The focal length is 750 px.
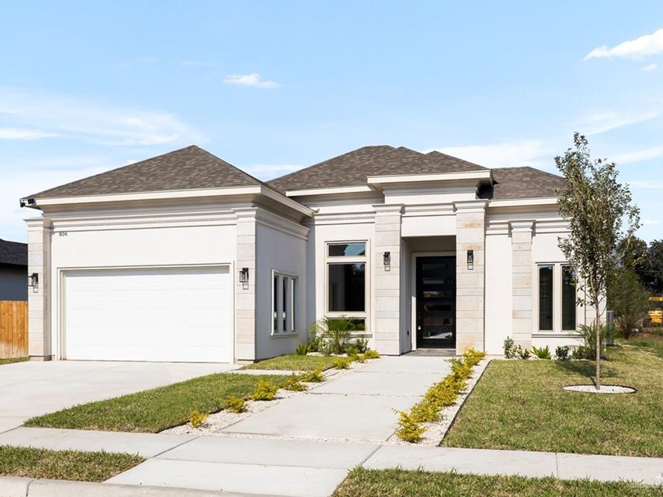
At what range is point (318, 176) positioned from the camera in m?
23.9

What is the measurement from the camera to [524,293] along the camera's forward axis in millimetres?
21077

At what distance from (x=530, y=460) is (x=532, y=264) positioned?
44.5 ft

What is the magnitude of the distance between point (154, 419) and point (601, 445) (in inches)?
231

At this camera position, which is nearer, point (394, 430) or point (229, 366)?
point (394, 430)

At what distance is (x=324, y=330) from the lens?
72.8 ft

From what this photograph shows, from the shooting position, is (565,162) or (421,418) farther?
(565,162)

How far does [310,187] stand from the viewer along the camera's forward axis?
2296 cm

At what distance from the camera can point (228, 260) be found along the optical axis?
1912cm

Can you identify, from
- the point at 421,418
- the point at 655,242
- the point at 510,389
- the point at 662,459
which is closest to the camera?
the point at 662,459

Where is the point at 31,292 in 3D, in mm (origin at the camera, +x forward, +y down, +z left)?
(20067, 1192, 8100)

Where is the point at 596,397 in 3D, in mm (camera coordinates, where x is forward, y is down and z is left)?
(12508, 2477, -4383)

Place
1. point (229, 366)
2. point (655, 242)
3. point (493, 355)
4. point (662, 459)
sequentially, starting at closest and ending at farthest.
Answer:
point (662, 459)
point (229, 366)
point (493, 355)
point (655, 242)

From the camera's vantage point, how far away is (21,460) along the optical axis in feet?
26.7

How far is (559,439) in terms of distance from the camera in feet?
30.2

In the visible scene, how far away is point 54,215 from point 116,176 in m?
2.07

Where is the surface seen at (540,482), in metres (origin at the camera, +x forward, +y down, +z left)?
(7.28, 2.26, -2.02)

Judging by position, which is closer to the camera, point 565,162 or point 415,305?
point 565,162

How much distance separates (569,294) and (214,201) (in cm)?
1016

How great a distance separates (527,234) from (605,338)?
3474 millimetres

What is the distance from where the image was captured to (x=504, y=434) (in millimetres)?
9452

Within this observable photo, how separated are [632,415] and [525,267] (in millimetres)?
10462

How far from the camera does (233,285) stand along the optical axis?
1902 cm
